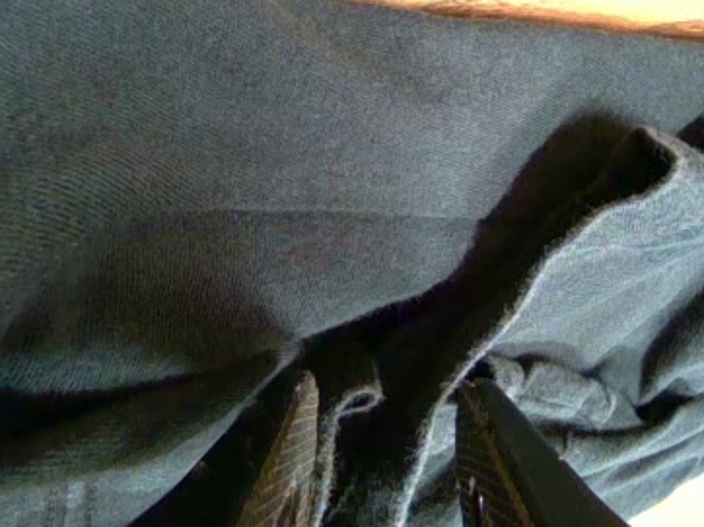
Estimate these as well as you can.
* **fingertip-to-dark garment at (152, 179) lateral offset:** 1.5 inches to the left
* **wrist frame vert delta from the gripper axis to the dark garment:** 1.1 inches up
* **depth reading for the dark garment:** 4.0 inches
